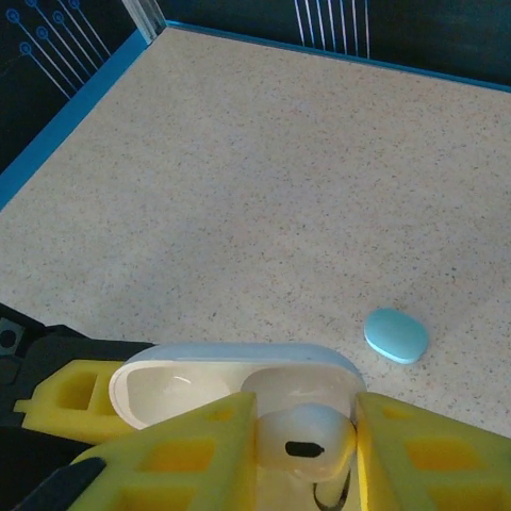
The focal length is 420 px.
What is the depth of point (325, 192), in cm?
49.9
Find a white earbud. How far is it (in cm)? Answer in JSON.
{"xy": [307, 441], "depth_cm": 8.3}
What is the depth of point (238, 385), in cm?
9.7
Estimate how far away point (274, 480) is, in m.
0.089
